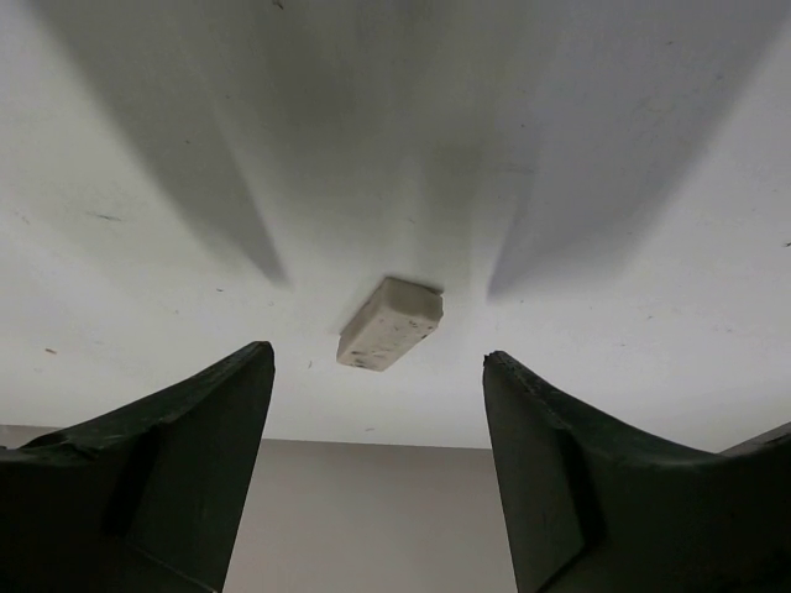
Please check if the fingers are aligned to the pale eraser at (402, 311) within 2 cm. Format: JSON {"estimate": true}
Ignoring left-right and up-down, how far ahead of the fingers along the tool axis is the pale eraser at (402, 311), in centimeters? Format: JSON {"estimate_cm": 1.5}
